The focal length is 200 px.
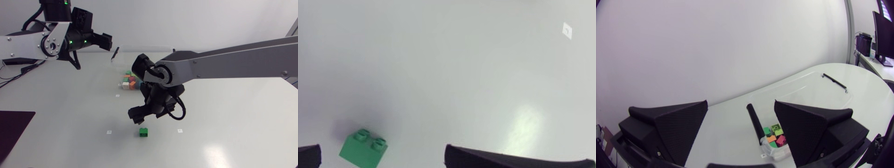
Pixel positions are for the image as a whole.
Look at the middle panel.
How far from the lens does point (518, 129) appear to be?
192 millimetres

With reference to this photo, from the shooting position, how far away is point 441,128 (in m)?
0.180

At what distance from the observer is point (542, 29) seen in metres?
0.205

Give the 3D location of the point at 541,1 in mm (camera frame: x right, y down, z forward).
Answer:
(119, -95, 208)

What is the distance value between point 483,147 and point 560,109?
0.330ft

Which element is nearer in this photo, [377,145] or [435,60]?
[377,145]

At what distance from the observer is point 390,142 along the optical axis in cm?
17.3

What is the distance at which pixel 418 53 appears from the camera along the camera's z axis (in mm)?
181

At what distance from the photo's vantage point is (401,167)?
0.566 feet

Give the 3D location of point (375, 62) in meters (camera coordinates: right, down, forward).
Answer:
(-0.064, -0.020, 0.175)

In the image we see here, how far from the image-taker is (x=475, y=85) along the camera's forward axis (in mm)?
188

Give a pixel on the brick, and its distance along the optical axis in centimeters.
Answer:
(364, 150), 13.9 centimeters

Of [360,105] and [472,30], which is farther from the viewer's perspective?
[472,30]

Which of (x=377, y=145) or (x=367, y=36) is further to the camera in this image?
(x=367, y=36)

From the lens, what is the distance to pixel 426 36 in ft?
0.602

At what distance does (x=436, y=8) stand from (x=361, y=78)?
0.097 metres

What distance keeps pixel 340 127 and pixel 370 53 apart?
0.248 feet

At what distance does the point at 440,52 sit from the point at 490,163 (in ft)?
0.424
